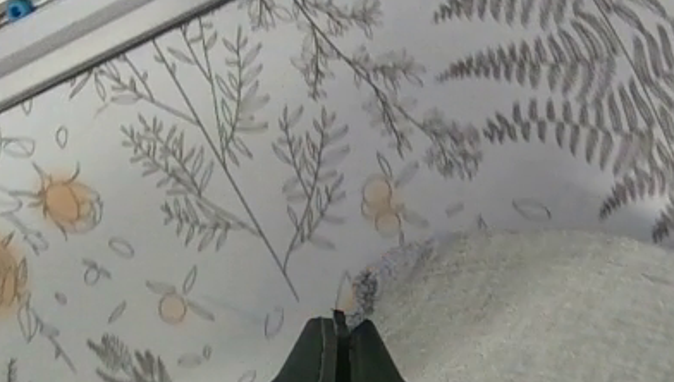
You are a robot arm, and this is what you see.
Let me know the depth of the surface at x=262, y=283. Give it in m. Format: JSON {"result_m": 0.240}
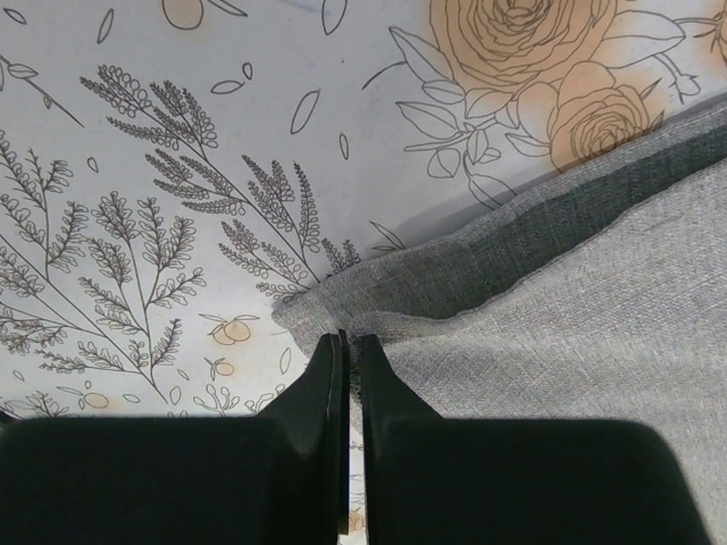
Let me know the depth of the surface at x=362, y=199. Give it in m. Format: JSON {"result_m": 0.139}
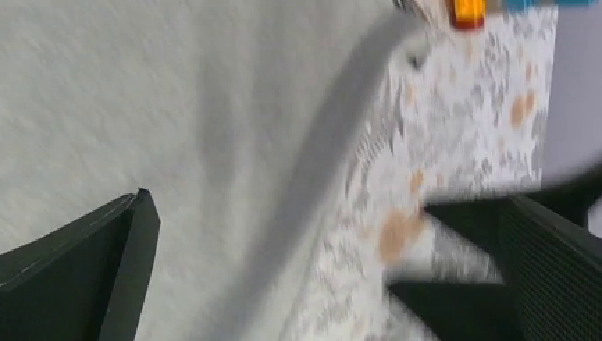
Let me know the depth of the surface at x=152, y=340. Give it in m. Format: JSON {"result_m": 0.330}
